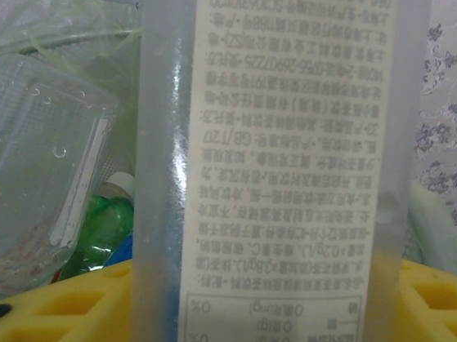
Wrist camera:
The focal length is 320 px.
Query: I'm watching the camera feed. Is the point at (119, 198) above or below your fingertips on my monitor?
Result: Above.
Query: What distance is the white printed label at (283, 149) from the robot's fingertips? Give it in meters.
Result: Roughly 0.05 meters.
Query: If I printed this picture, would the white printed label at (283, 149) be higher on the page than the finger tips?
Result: Yes.
